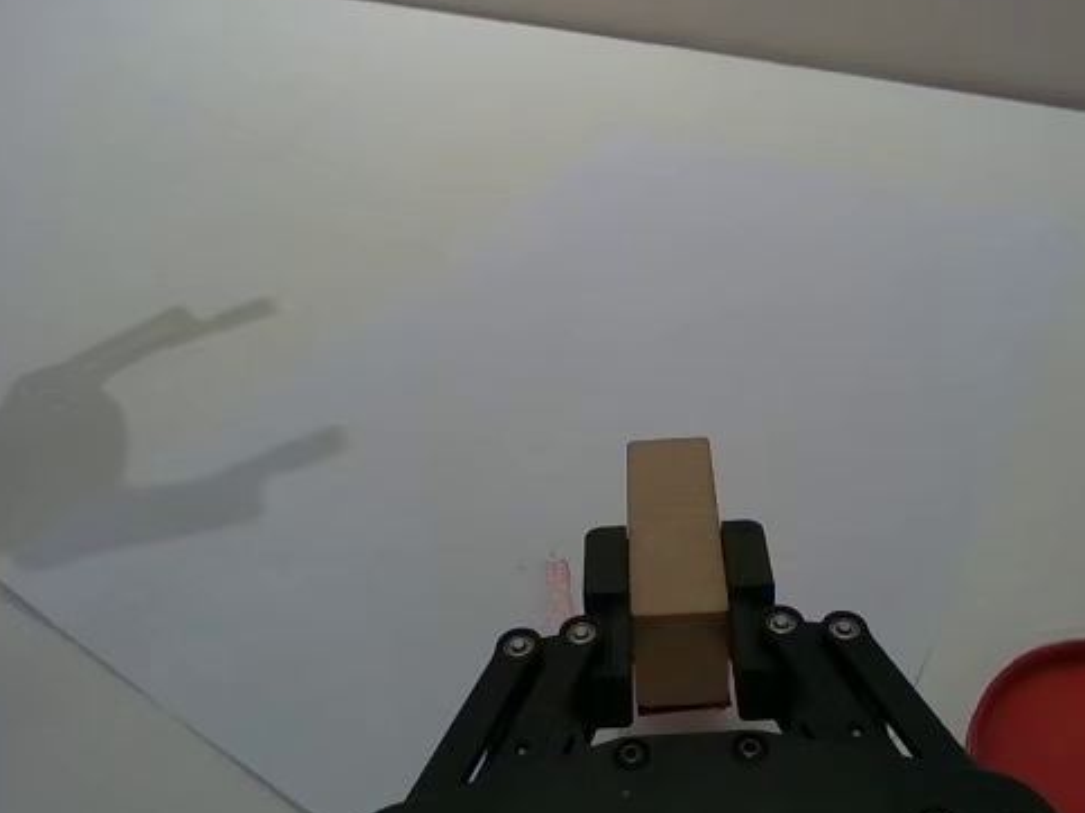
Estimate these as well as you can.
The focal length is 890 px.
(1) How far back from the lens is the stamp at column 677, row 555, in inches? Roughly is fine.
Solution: 7 in
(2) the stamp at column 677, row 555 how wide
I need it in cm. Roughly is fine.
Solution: 2 cm
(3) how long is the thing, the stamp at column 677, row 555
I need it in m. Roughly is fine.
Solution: 0.05 m
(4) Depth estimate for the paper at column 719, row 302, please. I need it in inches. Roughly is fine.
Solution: 12 in
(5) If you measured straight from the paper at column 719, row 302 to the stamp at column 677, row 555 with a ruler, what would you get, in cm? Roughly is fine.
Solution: 15 cm
